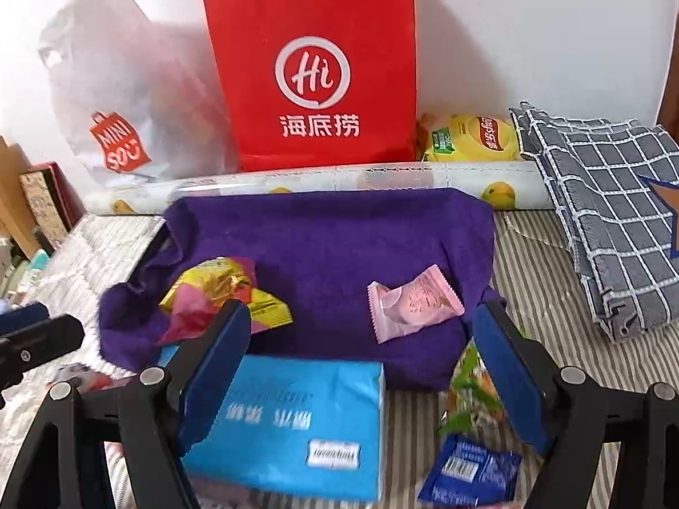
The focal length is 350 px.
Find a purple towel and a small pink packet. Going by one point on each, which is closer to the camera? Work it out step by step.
Purple towel: at (322, 250), depth ≈ 35.6 cm
Small pink packet: at (414, 307), depth ≈ 27.0 cm
Compare the depths: 27.0 < 35.6
Answer: small pink packet
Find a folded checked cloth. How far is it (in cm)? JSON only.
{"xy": [625, 215], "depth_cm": 30.8}
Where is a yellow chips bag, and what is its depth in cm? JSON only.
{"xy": [471, 138], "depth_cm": 44.3}
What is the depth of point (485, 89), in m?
0.465
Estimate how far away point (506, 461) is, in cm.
17.1
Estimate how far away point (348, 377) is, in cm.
19.0
